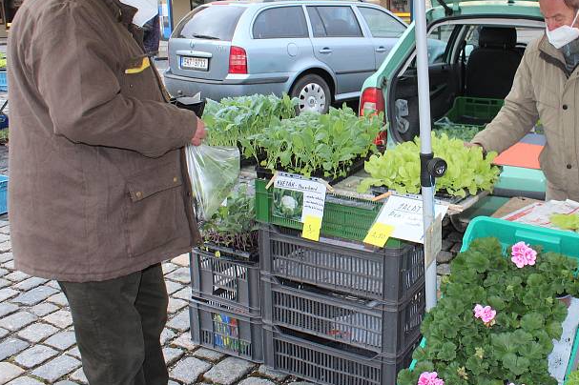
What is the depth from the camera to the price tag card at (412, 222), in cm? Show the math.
Opposite edges: (381, 207), (442, 220)
Real size across the line of sight ~ 23.2 cm
Size in pixels = sqrt((442 - 381)**2 + (220 - 207)**2) = 62 px
Focal length ~ 660 px
Depth = focal length * real size / size in pixels = 660 * 23.2 / 62 = 247.0 cm
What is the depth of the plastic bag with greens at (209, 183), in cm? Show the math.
Opposite edges: (206, 144), (206, 220)
Real size across the line of sight ~ 33.4 cm
Size in pixels = 220 - 144 = 76 px
Depth = focal length * real size / size in pixels = 660 * 33.4 / 76 = 290.1 cm
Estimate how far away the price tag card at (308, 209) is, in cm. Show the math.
Opposite edges: (314, 179), (304, 238)
Real size across the line of sight ~ 25.2 cm
Size in pixels = sqrt((314 - 304)**2 + (238 - 179)**2) = 60 px
Depth = focal length * real size / size in pixels = 660 * 25.2 / 60 = 277.2 cm
